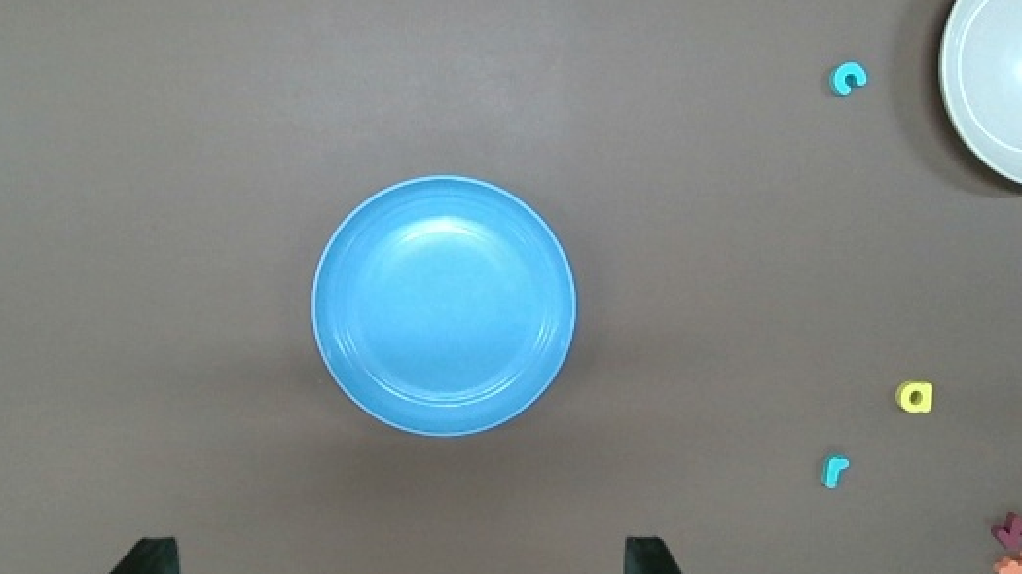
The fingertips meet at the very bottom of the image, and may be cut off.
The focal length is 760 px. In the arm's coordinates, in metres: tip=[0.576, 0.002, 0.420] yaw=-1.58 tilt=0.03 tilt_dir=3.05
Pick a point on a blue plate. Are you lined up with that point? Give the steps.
Blue plate: at (442, 294)
Spot straight below the gripper: (440, 283)
Error right in the picture ≈ 0.001 m
Error up in the picture ≈ -0.009 m
Picture right, in the arm's axes = (cos(yaw), sin(yaw)) = (cos(-1.58), sin(-1.58)) = (-0.009, -1.000)
Picture up, in the arm's axes = (-sin(yaw), cos(yaw)) = (1.000, -0.009)
Move = error right · picture right + error up · picture up = 0.001 · (-0.009, -1.000) + (-0.009) · (1.000, -0.009) = (-0.009, -0.001) m
Goal = tip + move = (0.576, 0.002) + (-0.009, -0.001) = (0.567, 0.001) m
Distance to move = √((-0.009)² + (-0.001)²) = 0.009 m
Lined up (within 0.02 m)? 0.009 < 0.02, so yes
